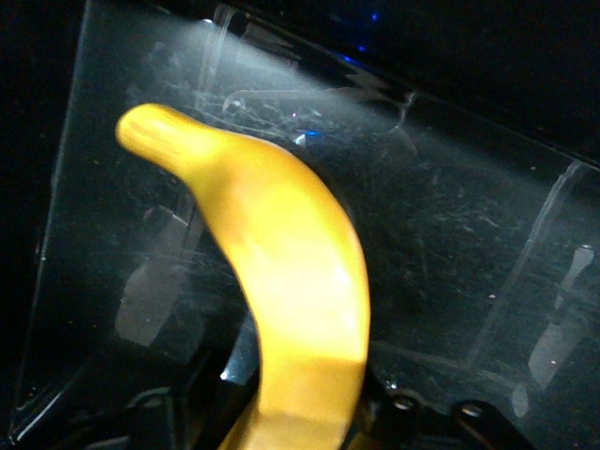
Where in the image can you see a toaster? No toaster in view
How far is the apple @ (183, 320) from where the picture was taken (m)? No apple visible
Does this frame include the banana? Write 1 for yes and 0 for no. 1
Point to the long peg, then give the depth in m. Not found
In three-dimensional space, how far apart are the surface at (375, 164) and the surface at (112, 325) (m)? 0.125 meters
